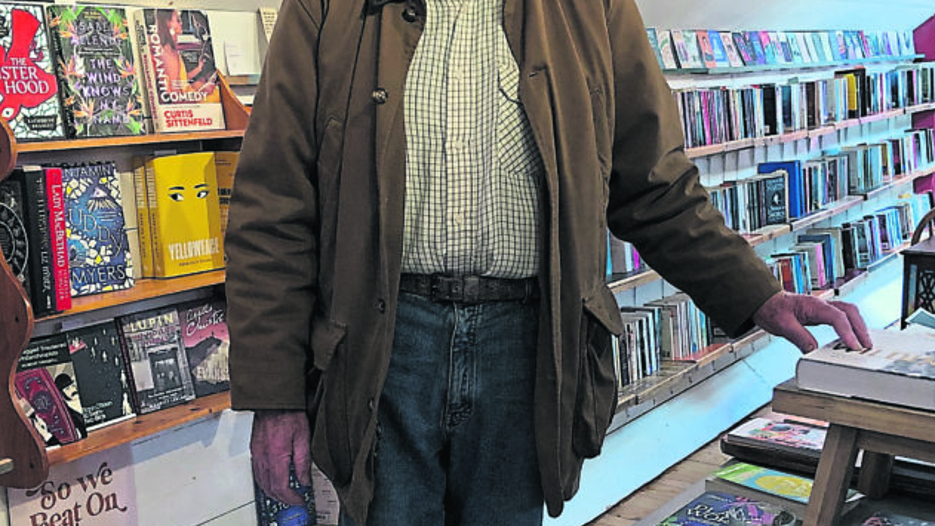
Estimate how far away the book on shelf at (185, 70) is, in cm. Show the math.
Edge pixels: (169, 8), (191, 133)
Physical size ≈ 27.0 cm
Size in pixels = sqrt((191 - 169)^2 + (133 - 8)^2) = 127 px
Focal length ≈ 1170 px
Distance from the camera = focal length * physical size / size in pixels = 1170 * 27.0 / 127 = 248.7 cm
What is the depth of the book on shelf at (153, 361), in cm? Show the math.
Edge pixels: (146, 315), (165, 408)
Physical size ≈ 20.6 cm
Size in pixels = sqrt((165 - 146)^2 + (408 - 315)^2) = 95 px
Distance from the camera = focal length * physical size / size in pixels = 1170 * 20.6 / 95 = 253.7 cm
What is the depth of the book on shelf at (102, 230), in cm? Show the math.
Edge pixels: (86, 163), (104, 293)
Physical size ≈ 26.3 cm
Size in pixels = sqrt((104 - 86)^2 + (293 - 163)^2) = 131 px
Distance from the camera = focal length * physical size / size in pixels = 1170 * 26.3 / 131 = 234.9 cm
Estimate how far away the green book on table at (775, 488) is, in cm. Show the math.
Edge pixels: (713, 473), (854, 506)
Physical size ≈ 22.1 cm
Size in pixels = sqrt((854 - 713)^2 + (506 - 473)^2) = 145 px
Distance from the camera = focal length * physical size / size in pixels = 1170 * 22.1 / 145 = 178.3 cm
